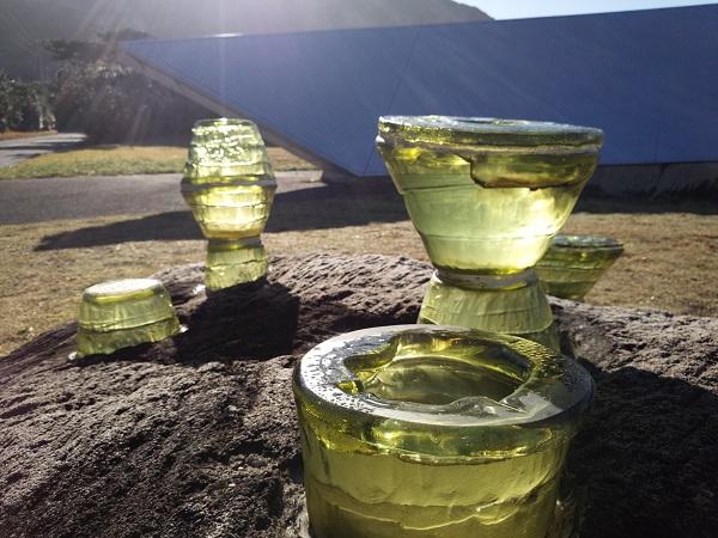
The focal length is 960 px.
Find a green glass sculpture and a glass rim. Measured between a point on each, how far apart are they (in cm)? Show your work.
Green glass sculpture: at (487, 209), depth: about 120.4 cm
Glass rim: at (505, 413), depth: about 91.0 cm
Offset across the image: about 21.3 cm
Depth offset = 120.4 - 91.0 = 29.4 cm
Distance = sqrt(offset across the image^2 + depth offset^2) = sqrt(21.3^2 + 29.4^2) = 36.3 cm
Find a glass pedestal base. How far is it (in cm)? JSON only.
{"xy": [491, 305], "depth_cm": 127.2}
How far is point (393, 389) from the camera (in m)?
1.035
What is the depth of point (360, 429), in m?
0.896
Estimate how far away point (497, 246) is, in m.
1.241
